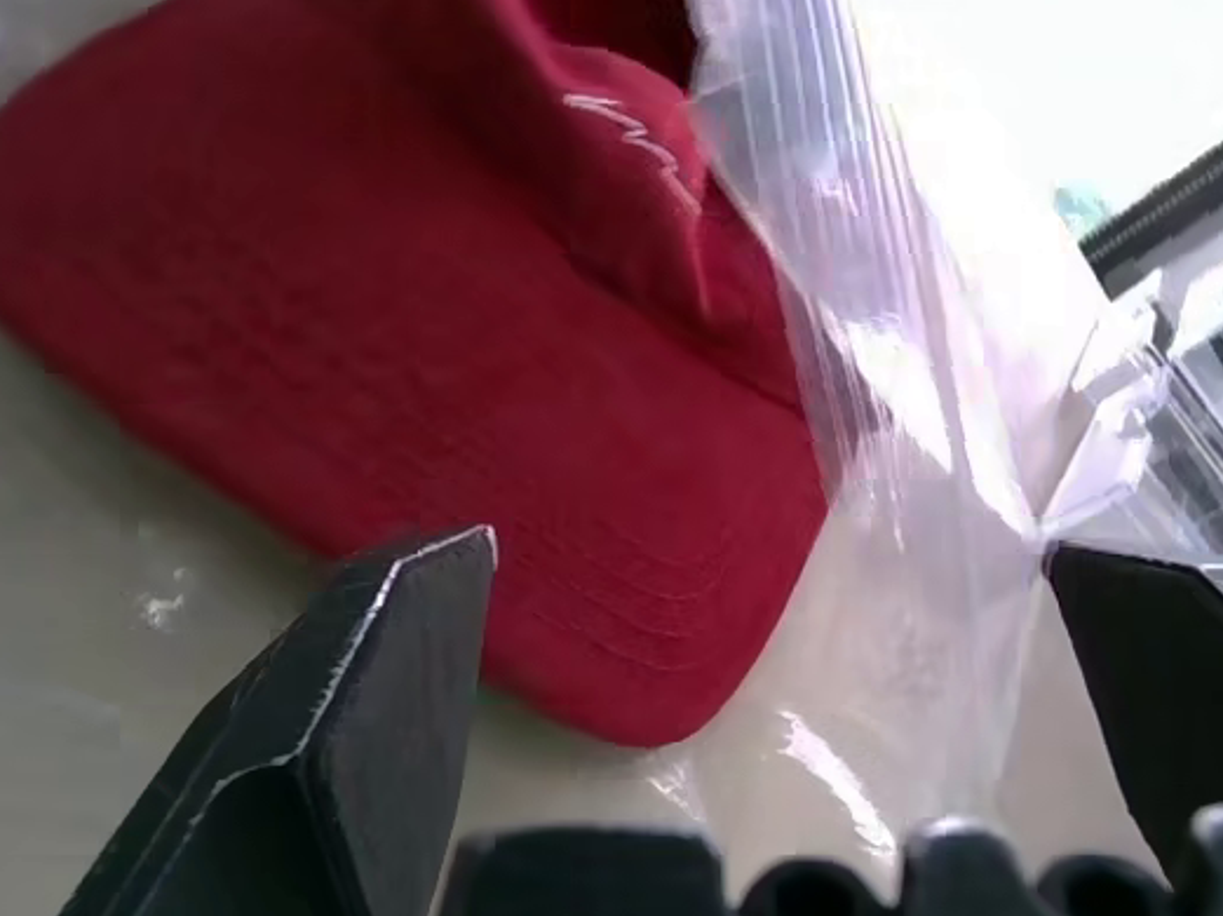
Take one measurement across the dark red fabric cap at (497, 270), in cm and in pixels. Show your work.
Physical size ≈ 15.1 cm
Opposite edges: (136, 20), (821, 495)
Size in pixels = sqrt((821 - 136)^2 + (495 - 20)^2) = 834 px
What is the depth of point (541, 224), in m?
0.172
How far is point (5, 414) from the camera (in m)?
0.120
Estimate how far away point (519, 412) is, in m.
0.164
